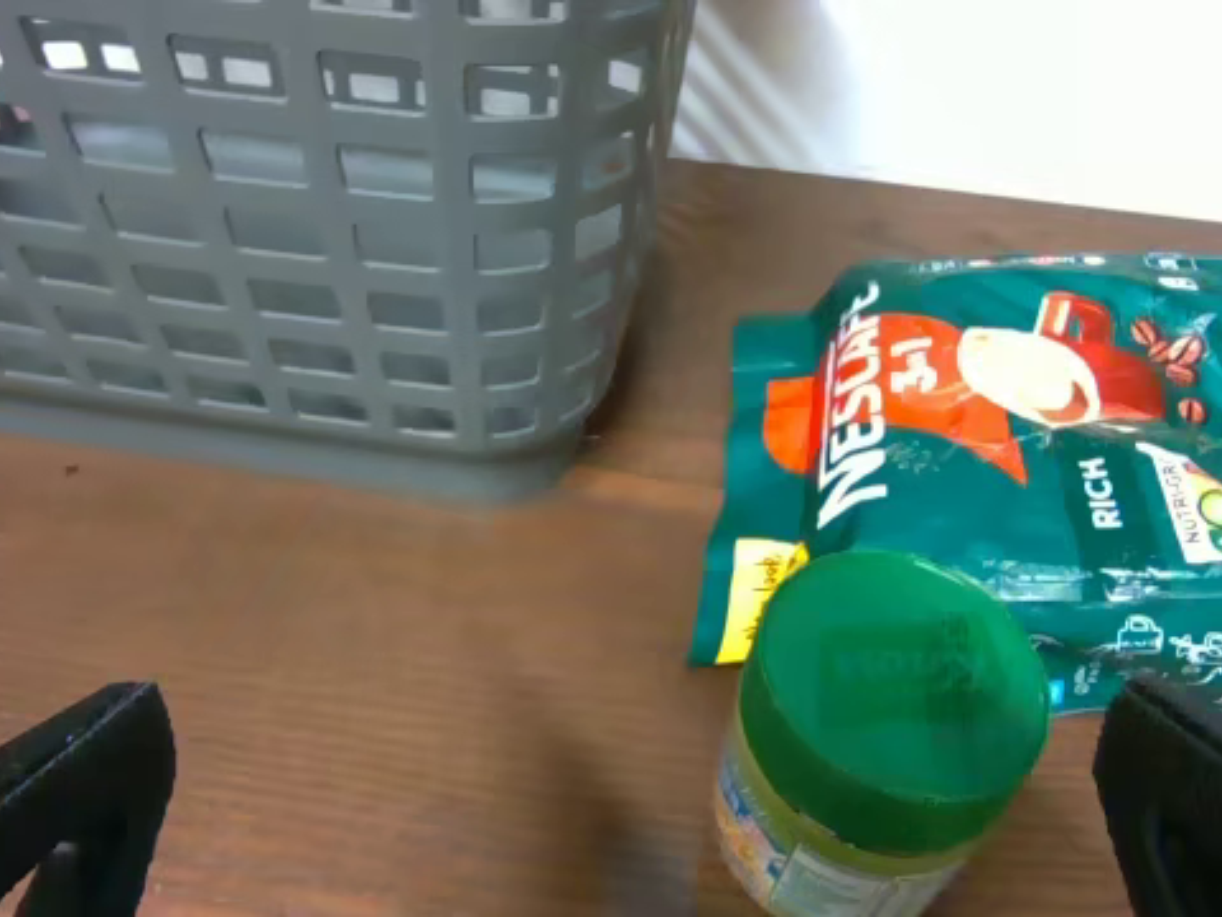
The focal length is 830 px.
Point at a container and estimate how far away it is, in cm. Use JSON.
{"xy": [887, 739], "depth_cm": 17.1}
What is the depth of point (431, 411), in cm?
28.9
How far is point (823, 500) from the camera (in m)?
0.28
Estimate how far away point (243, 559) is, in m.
0.30
